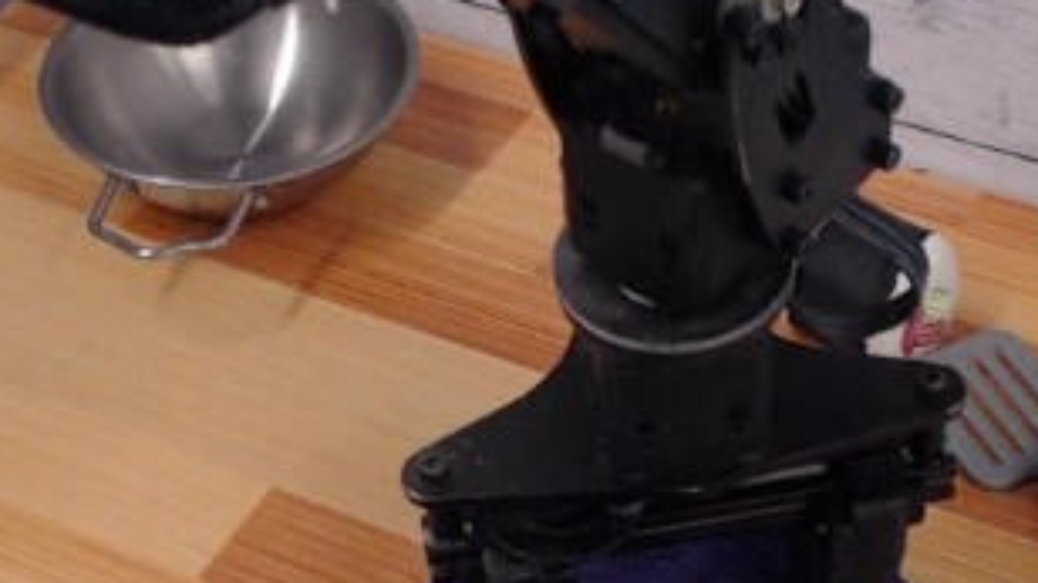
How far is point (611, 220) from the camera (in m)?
0.325
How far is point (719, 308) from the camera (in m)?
0.329
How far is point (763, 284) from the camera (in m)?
0.333
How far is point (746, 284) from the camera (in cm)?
33.3
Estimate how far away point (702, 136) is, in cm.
30.8
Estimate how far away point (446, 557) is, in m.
0.382
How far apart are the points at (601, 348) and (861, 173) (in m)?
0.052
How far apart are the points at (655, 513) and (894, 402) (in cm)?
4.9
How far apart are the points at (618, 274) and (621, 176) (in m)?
0.023
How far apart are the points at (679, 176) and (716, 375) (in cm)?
5.1
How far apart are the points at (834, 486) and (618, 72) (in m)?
0.104
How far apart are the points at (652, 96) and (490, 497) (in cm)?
8.6
